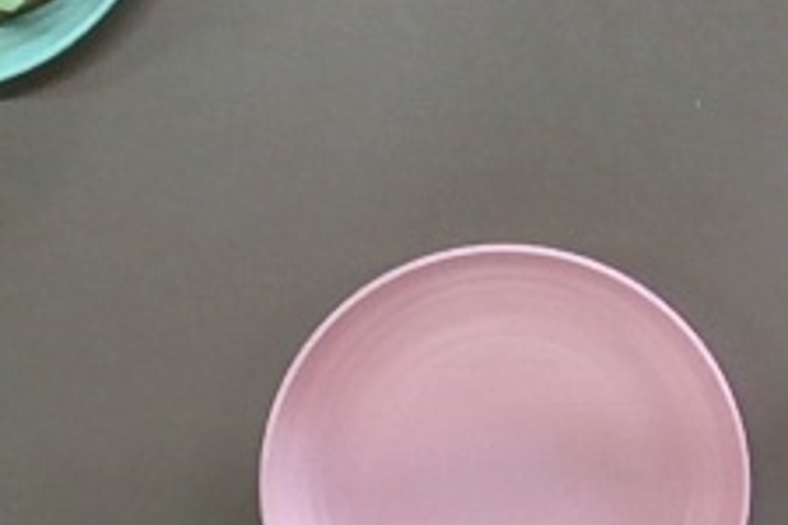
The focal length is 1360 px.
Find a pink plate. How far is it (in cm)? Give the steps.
Pixel: (506, 481)
Endpoints: (260, 484), (747, 484)
Span in the image = 747 - 260 = 487 px
Physical span ≈ 19.7 cm
Depth = focal length · physical span / span in the image = 1360 · 19.7 / 487 = 55.0 cm
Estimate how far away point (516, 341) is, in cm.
56.3
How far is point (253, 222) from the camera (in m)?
0.561
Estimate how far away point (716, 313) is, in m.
0.565
